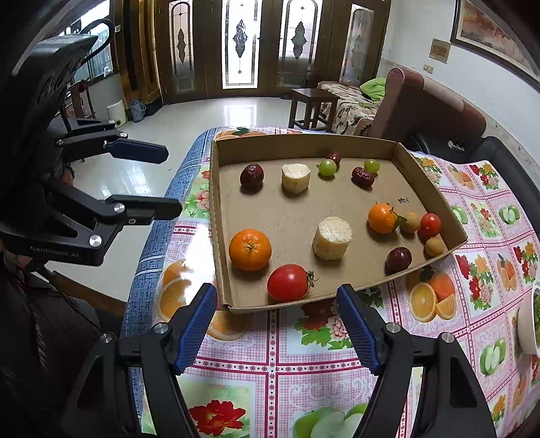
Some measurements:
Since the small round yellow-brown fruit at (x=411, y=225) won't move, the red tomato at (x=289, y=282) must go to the right in the image to meet it.
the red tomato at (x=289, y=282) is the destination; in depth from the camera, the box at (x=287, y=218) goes closer
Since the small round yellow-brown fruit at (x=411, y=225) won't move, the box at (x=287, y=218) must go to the right in the image to meet it.
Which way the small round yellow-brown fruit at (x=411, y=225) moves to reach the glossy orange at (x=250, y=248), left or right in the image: left.
